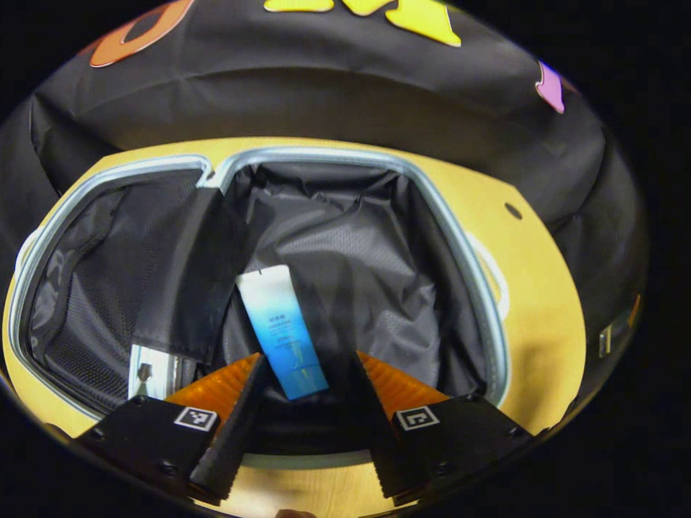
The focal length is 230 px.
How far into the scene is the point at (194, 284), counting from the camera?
113 millimetres
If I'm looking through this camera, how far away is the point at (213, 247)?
140 millimetres
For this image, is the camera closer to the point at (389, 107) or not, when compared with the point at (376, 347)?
no
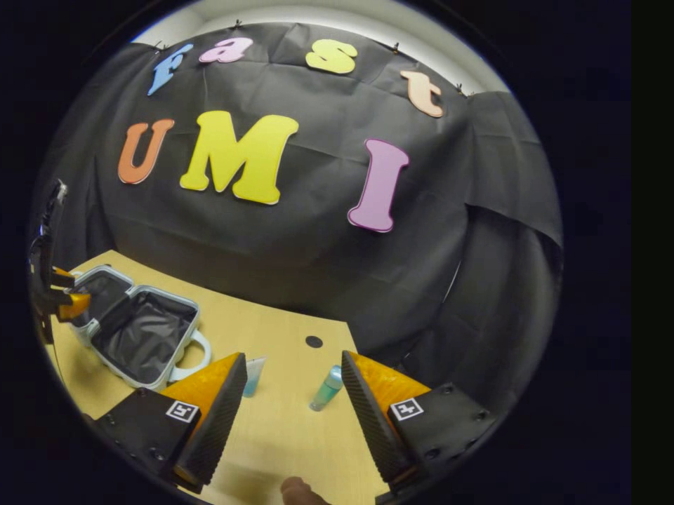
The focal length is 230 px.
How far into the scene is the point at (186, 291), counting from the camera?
650 millimetres
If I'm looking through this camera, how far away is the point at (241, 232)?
673 millimetres
